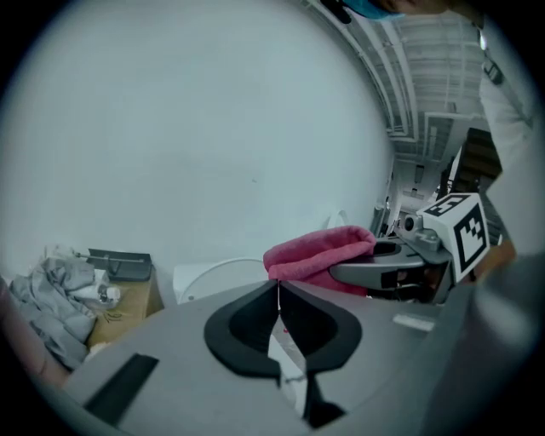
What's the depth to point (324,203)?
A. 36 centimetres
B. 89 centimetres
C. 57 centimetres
B

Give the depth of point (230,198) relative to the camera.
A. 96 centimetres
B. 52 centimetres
B

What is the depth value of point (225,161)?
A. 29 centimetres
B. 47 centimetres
B

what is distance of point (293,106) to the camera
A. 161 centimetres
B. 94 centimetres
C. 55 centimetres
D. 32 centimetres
C

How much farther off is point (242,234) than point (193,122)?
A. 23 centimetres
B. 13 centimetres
A

